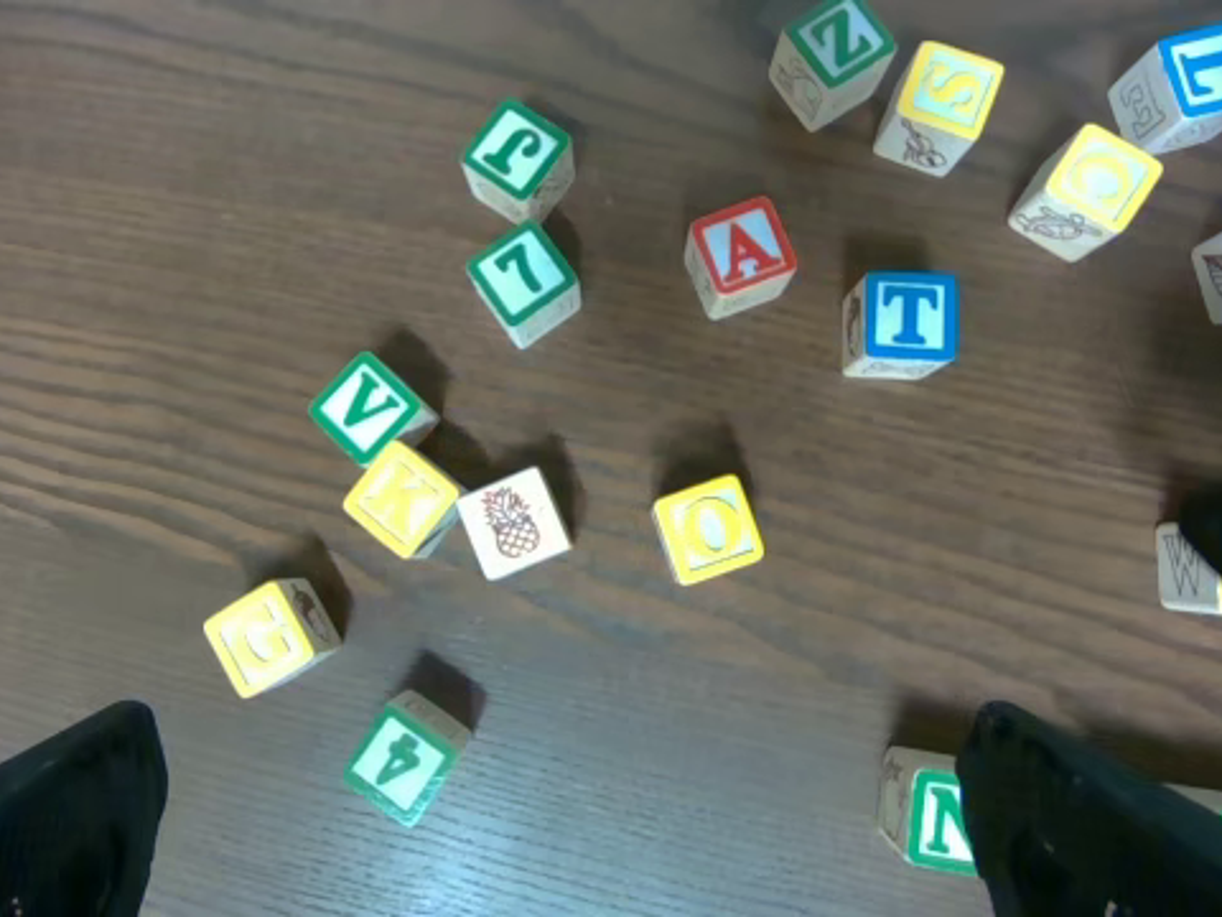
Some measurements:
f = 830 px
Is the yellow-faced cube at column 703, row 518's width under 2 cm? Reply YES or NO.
NO
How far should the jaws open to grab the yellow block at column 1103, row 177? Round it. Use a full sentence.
A grasp on the yellow block at column 1103, row 177 requires a jaw opening of about 3 cm.
